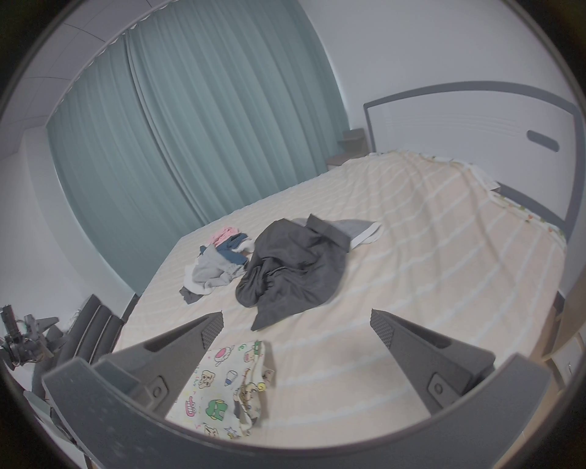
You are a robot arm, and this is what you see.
pixel (200, 329) depth from viewpoint	7 cm.
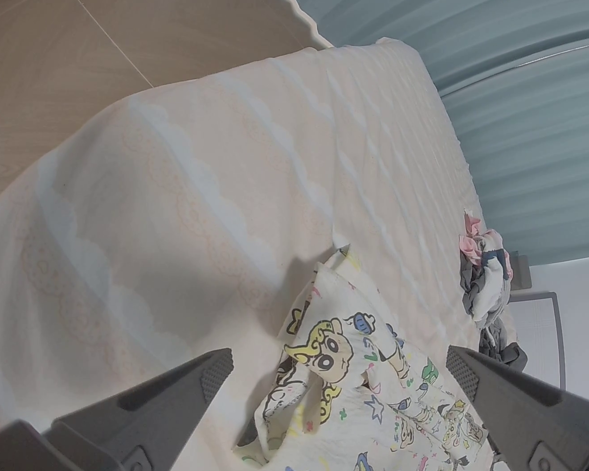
pixel (269, 79) depth from viewpoint	20 cm.
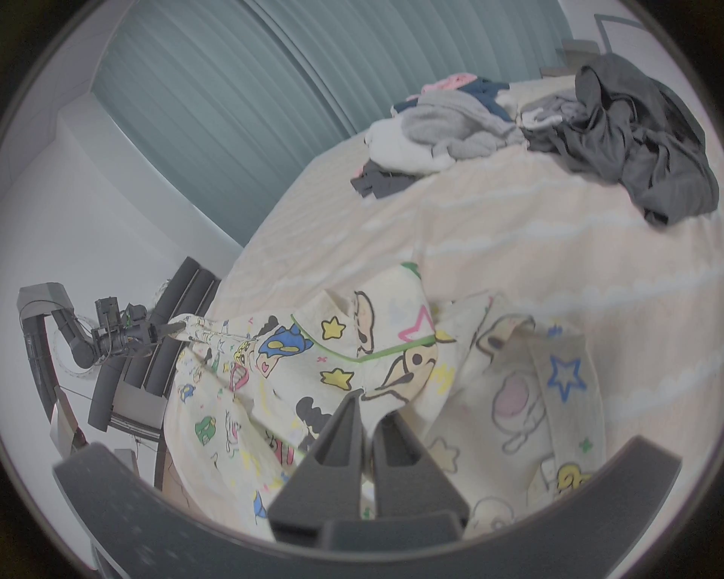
pixel (459, 270) depth from viewpoint	16 cm.
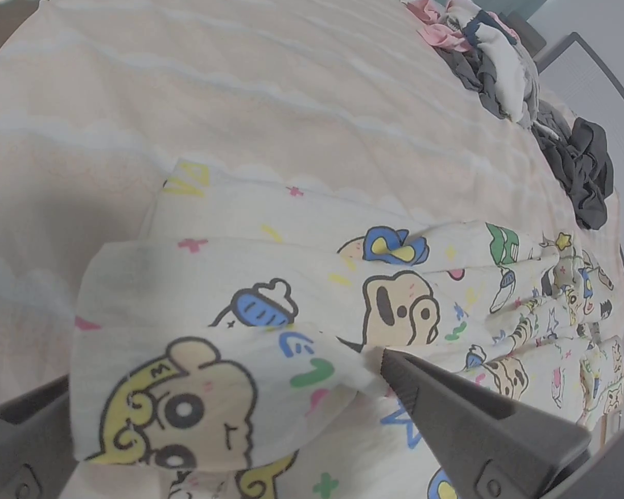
pixel (410, 48) depth from viewpoint	32 cm.
